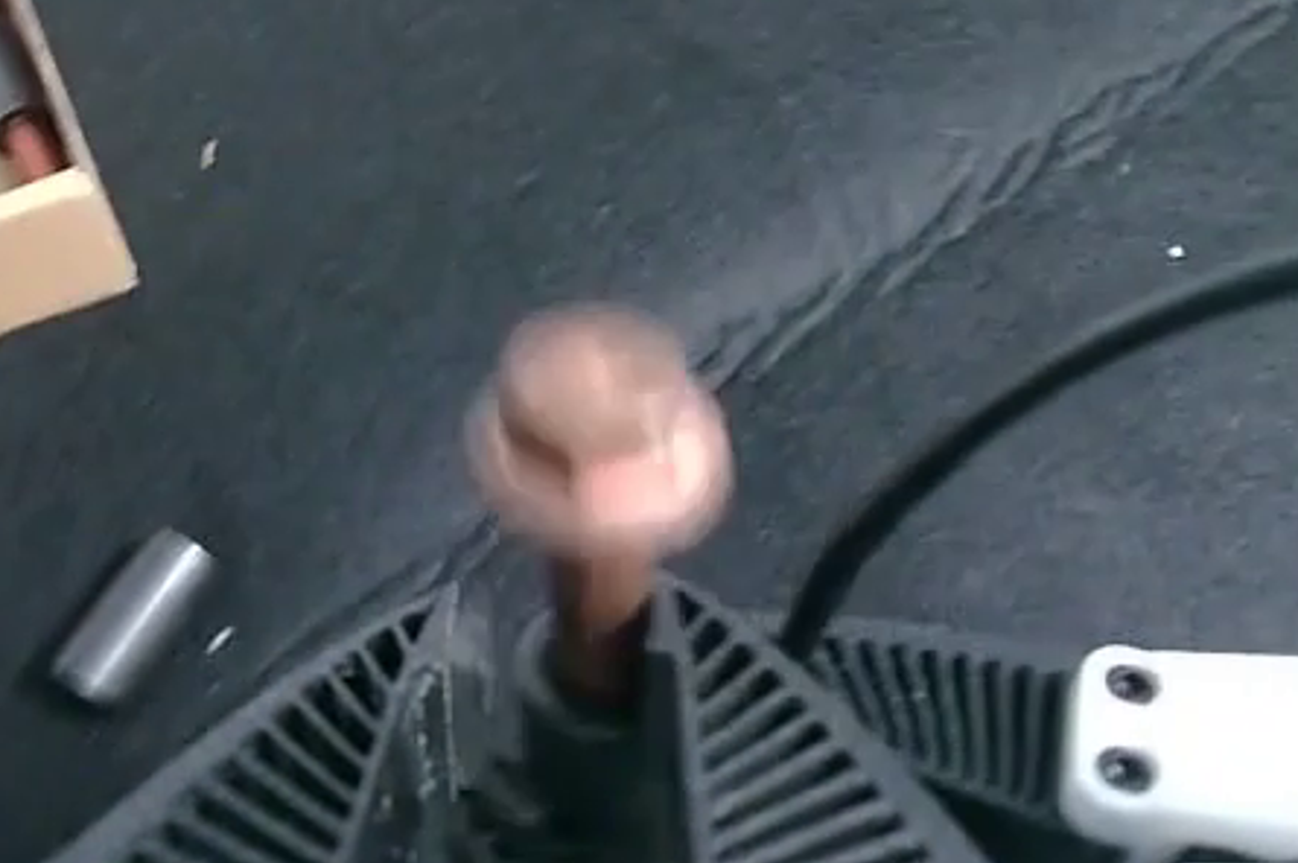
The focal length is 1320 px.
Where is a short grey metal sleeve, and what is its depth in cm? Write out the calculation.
Location: (121, 637)
Endpoints: (79, 695), (193, 543)
Apparent size = sqrt((193 - 79)^2 + (695 - 543)^2) = 190 px
Physical size: about 3.4 cm
Distance from the camera = focal length * physical size / apparent size = 1320 * 3.4 / 190 = 23.6 cm
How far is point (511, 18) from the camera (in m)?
0.324
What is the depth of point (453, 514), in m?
0.270
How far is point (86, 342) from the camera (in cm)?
28.1
